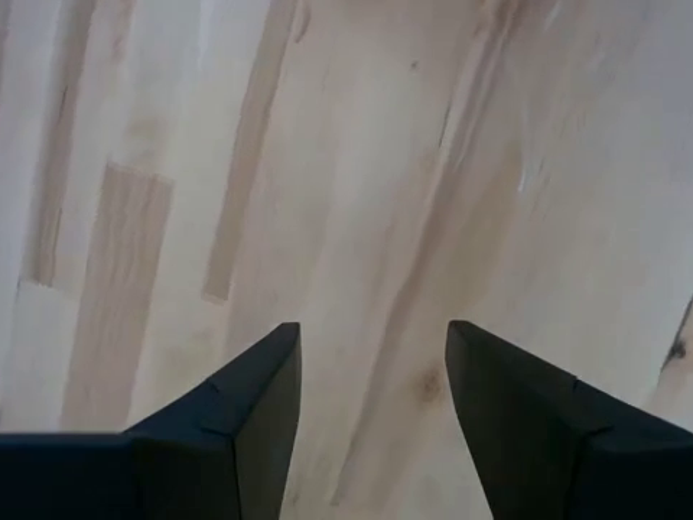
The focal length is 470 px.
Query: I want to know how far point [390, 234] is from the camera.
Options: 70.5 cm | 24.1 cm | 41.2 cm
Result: 24.1 cm
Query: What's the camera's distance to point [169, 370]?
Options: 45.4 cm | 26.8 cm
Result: 26.8 cm
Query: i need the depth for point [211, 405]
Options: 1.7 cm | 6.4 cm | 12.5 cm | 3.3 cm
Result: 6.4 cm
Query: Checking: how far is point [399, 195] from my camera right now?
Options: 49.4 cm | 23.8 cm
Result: 23.8 cm
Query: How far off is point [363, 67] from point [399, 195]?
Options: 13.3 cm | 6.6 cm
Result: 6.6 cm
